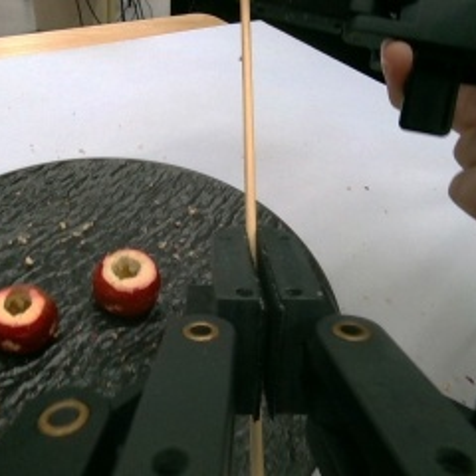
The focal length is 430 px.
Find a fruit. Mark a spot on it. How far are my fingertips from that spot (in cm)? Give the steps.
Where the fingertips would meet: at (243, 266), depth ≈ 11.4 cm
Fruit: at (125, 274), depth ≈ 20.0 cm
Ahead = object depth - fingertip depth = 20.0 - 11.4 = 8.6 cm
Right of the fingertips ≈ -4.7 cm
Down from the fingertips ≈ 0.9 cm
Distance = √(ahead² + right² + down²) = √(8.6² + (-4.7)² + 0.9²) = 9.8 cm
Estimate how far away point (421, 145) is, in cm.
37.9
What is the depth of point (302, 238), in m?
0.270
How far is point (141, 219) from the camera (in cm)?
24.4
